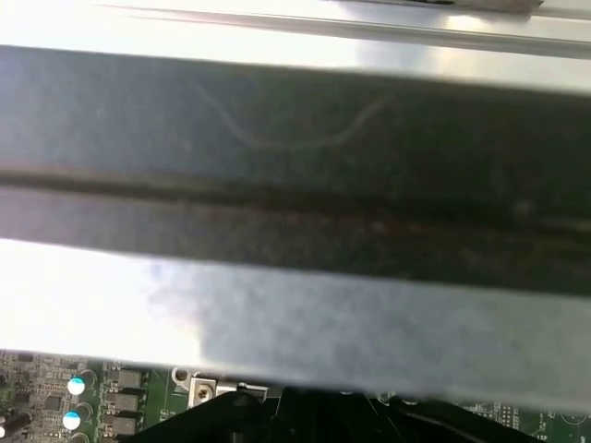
Distance (the surface at (303, 24), the surface at (432, 19)) - 7.1 centimeters
extra depth of the surface at (303, 24) over the surface at (19, 383) - 2.9 centimeters
closer to camera (the surface at (102, 377) vs the surface at (223, 53)) - the surface at (102, 377)
point-to-point distance the surface at (516, 46)–the surface at (19, 383) - 30.5 centimeters
3D dist the surface at (102, 377) to the surface at (223, 53) - 17.7 centimeters
how much farther the surface at (432, 19) is than the surface at (102, 369) - 2.9 centimeters
the surface at (516, 46) distance to camera - 19.8 centimeters
